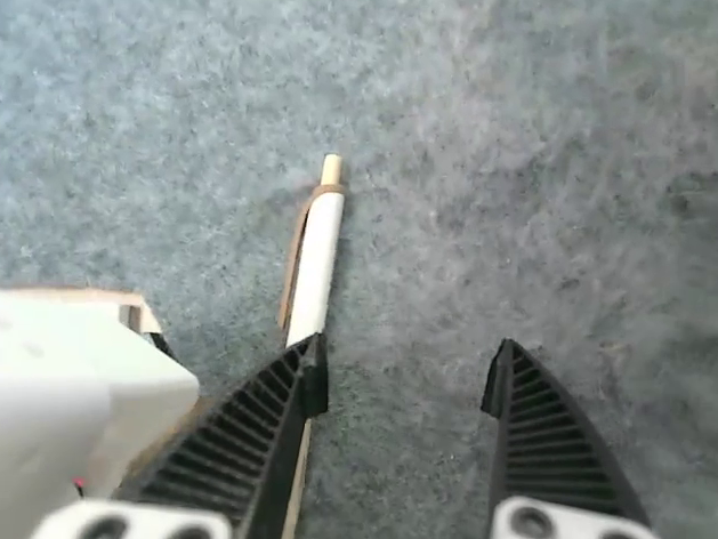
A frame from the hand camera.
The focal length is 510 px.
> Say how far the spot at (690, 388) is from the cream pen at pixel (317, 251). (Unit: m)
Best guess: 0.114 metres.
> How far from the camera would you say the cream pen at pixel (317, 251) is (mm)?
Maybe 162 millimetres.
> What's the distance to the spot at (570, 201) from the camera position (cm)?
It's 15.7 centimetres away.
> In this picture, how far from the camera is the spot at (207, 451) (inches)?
3.6 inches, roughly.
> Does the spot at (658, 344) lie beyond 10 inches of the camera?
no
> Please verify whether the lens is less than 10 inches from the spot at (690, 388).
yes
